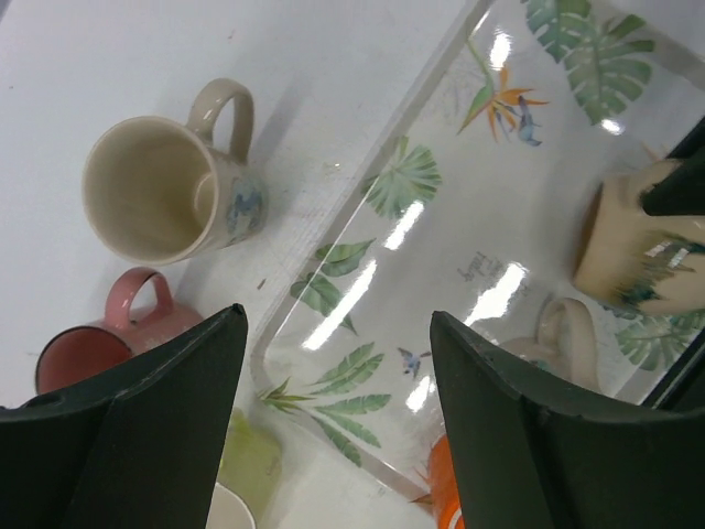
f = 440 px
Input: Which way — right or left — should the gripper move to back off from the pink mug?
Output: right
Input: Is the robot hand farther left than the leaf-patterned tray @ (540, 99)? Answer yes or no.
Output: yes
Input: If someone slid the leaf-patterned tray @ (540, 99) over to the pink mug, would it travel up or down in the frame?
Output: down
